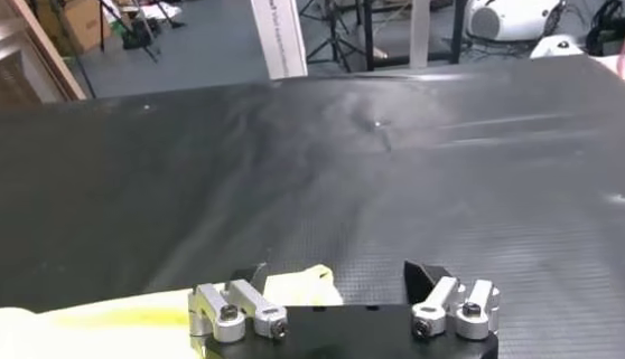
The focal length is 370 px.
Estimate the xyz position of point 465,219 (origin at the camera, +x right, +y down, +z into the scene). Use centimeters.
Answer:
(10.6, 2.8, 25.2)

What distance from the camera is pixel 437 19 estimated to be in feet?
9.738

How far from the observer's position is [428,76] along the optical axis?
419 millimetres

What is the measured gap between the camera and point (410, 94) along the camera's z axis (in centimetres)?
39.3

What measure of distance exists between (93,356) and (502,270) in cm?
24.6

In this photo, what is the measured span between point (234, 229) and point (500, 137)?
237 millimetres

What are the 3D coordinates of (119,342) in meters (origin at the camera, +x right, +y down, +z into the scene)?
(-0.114, 0.096, 0.216)

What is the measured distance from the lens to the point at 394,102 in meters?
0.385

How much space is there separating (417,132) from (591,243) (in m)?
0.161

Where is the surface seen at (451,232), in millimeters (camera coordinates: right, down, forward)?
(94, 35, 246)

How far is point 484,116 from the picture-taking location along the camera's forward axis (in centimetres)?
34.3

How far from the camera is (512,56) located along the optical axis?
2.204 meters

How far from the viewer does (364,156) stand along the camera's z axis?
1.056 ft

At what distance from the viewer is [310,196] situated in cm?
29.2

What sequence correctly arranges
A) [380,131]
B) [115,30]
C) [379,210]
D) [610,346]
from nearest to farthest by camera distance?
1. [610,346]
2. [379,210]
3. [380,131]
4. [115,30]

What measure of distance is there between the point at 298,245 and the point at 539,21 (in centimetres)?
262.6

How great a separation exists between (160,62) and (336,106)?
3.057 m

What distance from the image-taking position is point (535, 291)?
0.204 m

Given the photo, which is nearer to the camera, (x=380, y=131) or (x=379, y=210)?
(x=379, y=210)

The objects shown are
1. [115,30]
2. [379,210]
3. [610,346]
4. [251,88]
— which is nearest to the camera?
[610,346]

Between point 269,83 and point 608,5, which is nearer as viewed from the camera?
point 269,83

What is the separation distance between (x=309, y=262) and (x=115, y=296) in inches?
5.15
